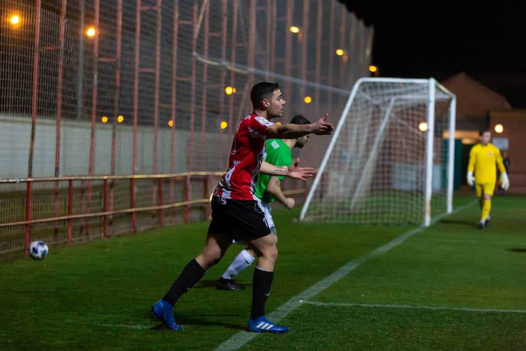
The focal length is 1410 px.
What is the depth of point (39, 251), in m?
18.422
